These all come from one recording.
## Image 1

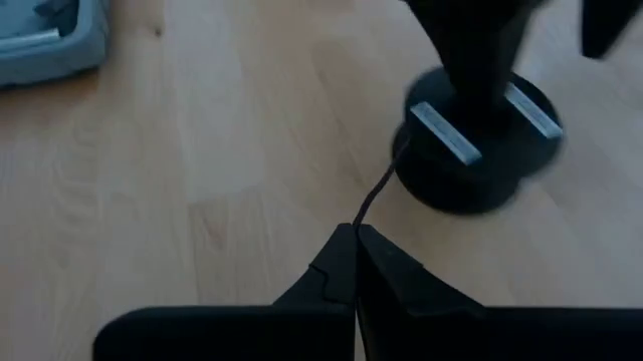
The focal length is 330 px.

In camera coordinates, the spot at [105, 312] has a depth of 13.5 centimetres.
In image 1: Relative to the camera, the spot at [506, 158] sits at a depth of 13.4 centimetres.
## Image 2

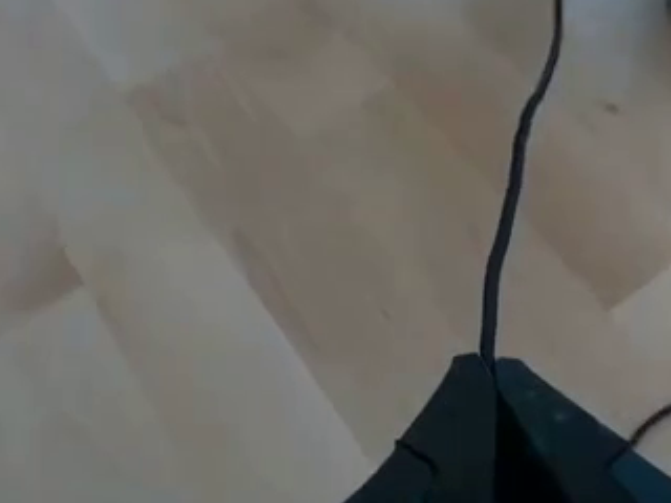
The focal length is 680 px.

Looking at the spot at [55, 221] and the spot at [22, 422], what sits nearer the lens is the spot at [22, 422].
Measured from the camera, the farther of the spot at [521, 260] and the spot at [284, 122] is the spot at [284, 122].
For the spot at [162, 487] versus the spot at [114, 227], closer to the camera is the spot at [162, 487].
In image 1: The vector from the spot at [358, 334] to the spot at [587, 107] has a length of 18.0 centimetres.
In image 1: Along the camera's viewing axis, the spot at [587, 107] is 18.5 centimetres out.
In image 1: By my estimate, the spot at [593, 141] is 17.4 centimetres from the camera.
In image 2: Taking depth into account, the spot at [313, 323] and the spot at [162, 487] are 6.3 centimetres apart.
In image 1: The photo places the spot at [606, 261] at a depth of 14.5 centimetres.
